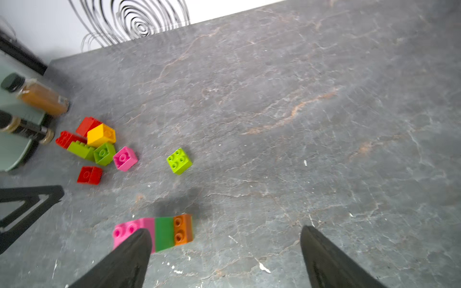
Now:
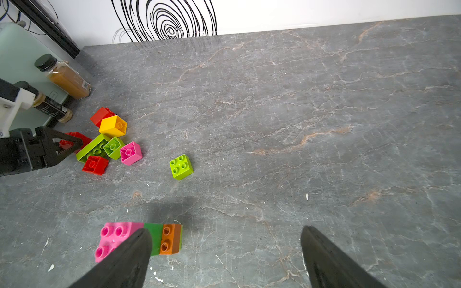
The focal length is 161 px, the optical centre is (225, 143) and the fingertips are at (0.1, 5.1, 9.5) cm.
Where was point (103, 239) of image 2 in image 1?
[117, 240]
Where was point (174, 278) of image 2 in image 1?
[193, 267]
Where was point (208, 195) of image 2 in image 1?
[211, 183]
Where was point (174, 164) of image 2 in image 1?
[172, 159]
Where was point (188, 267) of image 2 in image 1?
[204, 254]
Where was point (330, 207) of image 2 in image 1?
[328, 167]
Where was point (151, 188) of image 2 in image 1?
[153, 188]
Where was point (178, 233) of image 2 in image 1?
[189, 223]
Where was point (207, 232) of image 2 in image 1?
[217, 216]
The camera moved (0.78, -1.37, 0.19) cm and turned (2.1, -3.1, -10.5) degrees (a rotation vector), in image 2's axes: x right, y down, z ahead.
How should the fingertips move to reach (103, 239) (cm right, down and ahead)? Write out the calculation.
Match in image 1: (117, 240)
Lens distortion: small
Corrected for the turn = (117, 240) rotated by (-2.1, 3.1, 10.5) degrees = (111, 224)
Shift in y = 224 - 239 = -15 px
Pixels from centre = 224 - 143 = 81 px
Depth = (focal length · move down - pixels from centre · move ahead) / shift = (161 · (-1.37) - 81 · 0.19) / (-15) = (-220.57 - 15.39) / (-15) = -235.96 / (-15) = 15.7 cm
Right of the camera ≈ -11.9 cm
Down from the camera ≈ 8.7 cm
From the fingertips = (right, down, depth) - fingertips = (-11.9, 8.7, 15.7) - (0.1, 5.1, 9.5) = (-12.0, 3.6, 6.2) cm
Would the fingertips close on that exact spot? no
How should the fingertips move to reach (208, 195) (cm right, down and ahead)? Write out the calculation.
Match in image 1: (211, 183)
Lens distortion: small
Corrected for the turn = (211, 183) rotated by (-2.1, 3.1, 10.5) degrees = (212, 187)
Shift in y = 187 - 195 = -8 px, too small to triangulate
Depth by eye ≈ 27.2 cm
Right of the camera ≈ -3.0 cm
Down from the camera ≈ 8.3 cm
From the fingertips = (right, down, depth) - fingertips = (-3.0, 8.3, 27.2) - (0.1, 5.1, 9.5) = (-3.1, 3.2, 17.7) cm
Would the fingertips close on that exact spot? no
